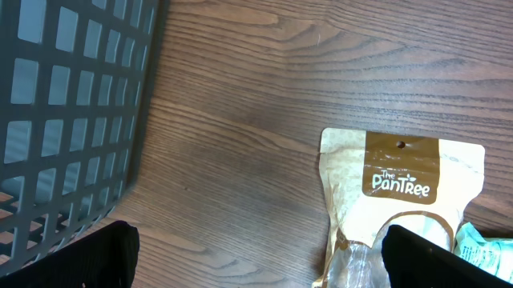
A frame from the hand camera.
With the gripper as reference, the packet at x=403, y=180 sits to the right.
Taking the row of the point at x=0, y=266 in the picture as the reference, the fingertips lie above it.
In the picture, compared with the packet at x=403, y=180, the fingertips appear lower.
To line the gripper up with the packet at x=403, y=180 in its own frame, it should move 13.9 cm to the right and 6.7 cm down.
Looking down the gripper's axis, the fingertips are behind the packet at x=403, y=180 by 13.6 cm.
